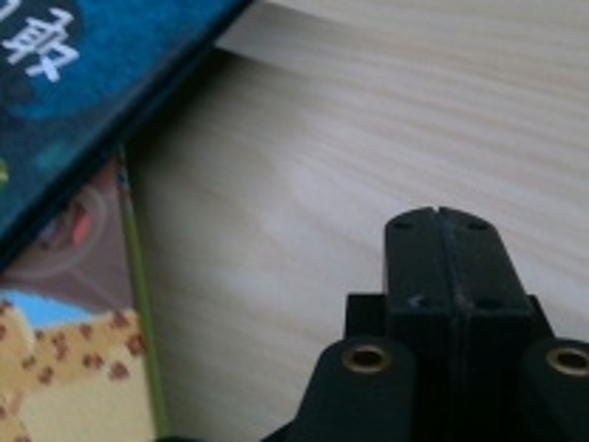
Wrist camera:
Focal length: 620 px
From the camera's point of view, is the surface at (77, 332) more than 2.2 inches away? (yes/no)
Yes

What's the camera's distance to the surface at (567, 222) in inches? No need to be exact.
6

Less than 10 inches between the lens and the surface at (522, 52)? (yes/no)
Yes

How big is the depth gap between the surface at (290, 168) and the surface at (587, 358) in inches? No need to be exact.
4

